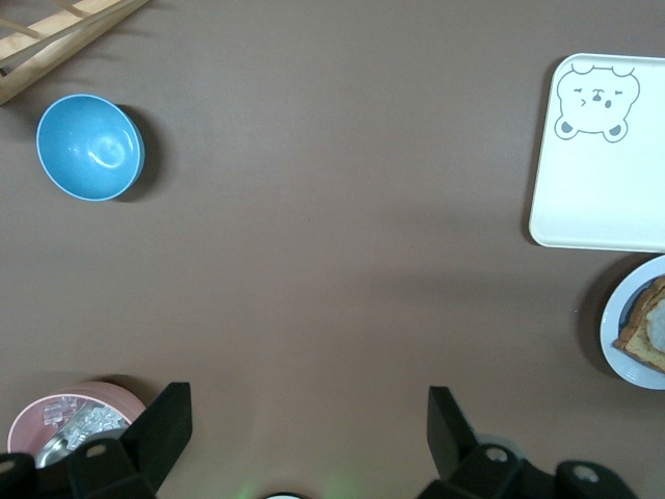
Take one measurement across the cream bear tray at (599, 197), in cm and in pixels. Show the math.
Real span ≈ 27.0 cm
Edges: (596, 248), (607, 55)
Span in pixels = √((607 - 596)² + (248 - 55)²) = 193 px
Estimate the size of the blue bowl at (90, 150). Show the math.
Real span ≈ 13.4 cm
Edges: (54, 182), (123, 113)
Span in pixels = √((123 - 54)² + (182 - 113)²) = 98 px
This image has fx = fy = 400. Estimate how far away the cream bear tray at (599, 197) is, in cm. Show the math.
Distance from the camera = focal length · real span / span in pixels = 400 · 27.0 / 193 = 56.0 cm
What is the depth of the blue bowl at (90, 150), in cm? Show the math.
Distance from the camera = focal length · real span / span in pixels = 400 · 13.4 / 98 = 54.7 cm
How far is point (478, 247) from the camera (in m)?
0.60
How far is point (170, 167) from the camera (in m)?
0.57
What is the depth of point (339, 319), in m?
0.62
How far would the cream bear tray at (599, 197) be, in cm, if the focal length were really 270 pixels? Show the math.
Distance from the camera = focal length · real span / span in pixels = 270 · 27.0 / 193 = 37.8 cm
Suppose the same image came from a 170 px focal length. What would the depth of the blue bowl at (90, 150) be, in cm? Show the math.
Distance from the camera = focal length · real span / span in pixels = 170 · 13.4 / 98 = 23.2 cm
